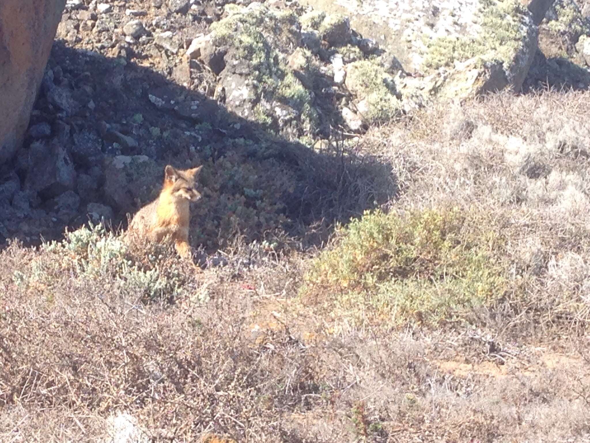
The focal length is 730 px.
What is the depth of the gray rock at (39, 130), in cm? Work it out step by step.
Edges: (28, 130), (51, 130)
Real size ≈ 27.1 cm
Apparent size = 51 - 28 = 23 px
Depth = focal length · real size / apparent size = 730 · 27.1 / 23 = 860.1 cm
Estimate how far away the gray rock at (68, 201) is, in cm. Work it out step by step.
Edges: (54, 201), (80, 201)
Real size ≈ 29.5 cm
Apparent size = 80 - 54 = 26 px
Depth = focal length · real size / apparent size = 730 · 29.5 / 26 = 828.3 cm
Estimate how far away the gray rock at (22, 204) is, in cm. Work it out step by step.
Edges: (21, 190), (21, 217)
Real size ≈ 30.0 cm
Apparent size = 217 - 190 = 27 px
Depth = focal length · real size / apparent size = 730 · 30.0 / 27 = 811.1 cm
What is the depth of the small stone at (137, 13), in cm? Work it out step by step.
Edges: (125, 12), (146, 13)
Real size ≈ 33.1 cm
Apparent size = √((146 - 125)² + (13 - 12)²) = 21 px
Depth = focal length · real size / apparent size = 730 · 33.1 / 21 = 1150.6 cm
